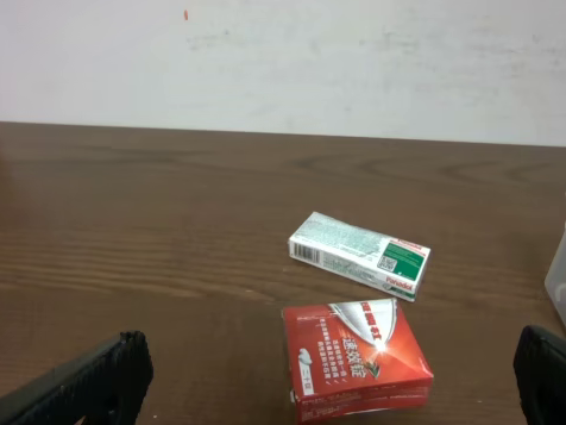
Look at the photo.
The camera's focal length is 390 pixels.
> Does the red box at (354,358) need to move down or up in the image so that it reaches the white-and-green box at (359,254)?
up
> So the gripper opens to 2.5 centimetres. Is the white-and-green box at (359,254) narrow enough for it? (yes/no)
No
